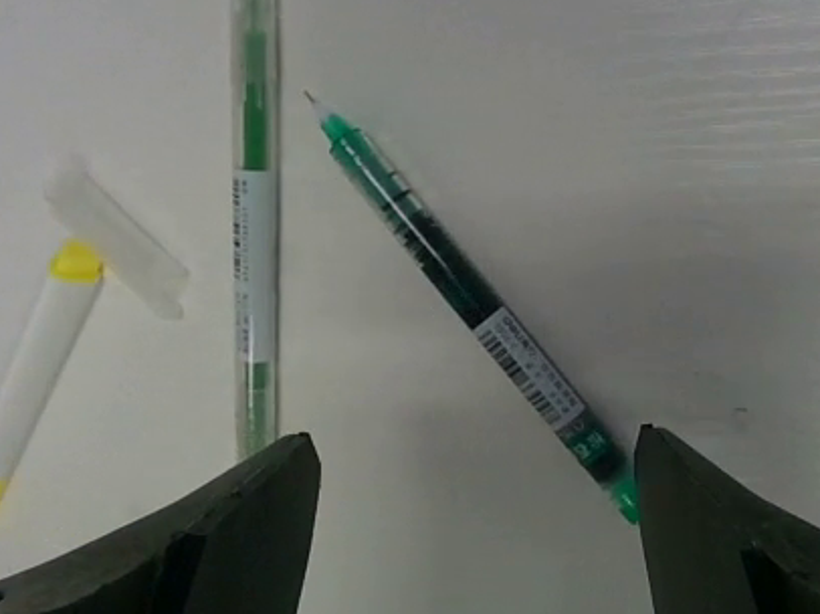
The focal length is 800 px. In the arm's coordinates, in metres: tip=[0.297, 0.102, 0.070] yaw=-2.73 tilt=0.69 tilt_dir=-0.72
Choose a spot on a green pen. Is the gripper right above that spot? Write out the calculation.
Green pen: at (509, 344)
Going straight down, the gripper lands at: (536, 386)
Gap right in the image ≈ -0.005 m
Gap up in the image ≈ 0.010 m
Image right, in the arm's axes = (cos(yaw), sin(yaw)) = (cos(-2.73), sin(-2.73)) = (-0.916, -0.400)
Image up, in the arm's axes = (-sin(yaw), cos(yaw)) = (0.400, -0.916)
Move = gap right × image right + gap up × image up = -0.005 × (-0.916, -0.400) + 0.010 × (0.400, -0.916) = (0.009, -0.007) m
Target = tip + move = (0.297, 0.102) + (0.009, -0.007) = (0.306, 0.095) m
Length of the move = √(0.009² + (-0.007)²) = 0.011 m
Lined up (within 0.02 m)? 0.011 < 0.02, so yes
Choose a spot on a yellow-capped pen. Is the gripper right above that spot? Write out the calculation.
Yellow-capped pen: at (75, 279)
Going straight down, the gripper lands at: (536, 386)
Gap right in the image ≈ -0.129 m
Gap up in the image ≈ 0.020 m
Image right, in the arm's axes = (cos(yaw), sin(yaw)) = (cos(-2.73), sin(-2.73)) = (-0.916, -0.400)
Image up, in the arm's axes = (-sin(yaw), cos(yaw)) = (0.400, -0.916)
Move = gap right × image right + gap up × image up = -0.129 × (-0.916, -0.400) + 0.020 × (0.400, -0.916) = (0.126, 0.033) m
Target = tip + move = (0.297, 0.102) + (0.126, 0.033) = (0.423, 0.135) m
Length of the move = √(0.126² + 0.033²) = 0.130 m
Lined up (within 0.02 m)? 0.130 ≥ 0.02, so no
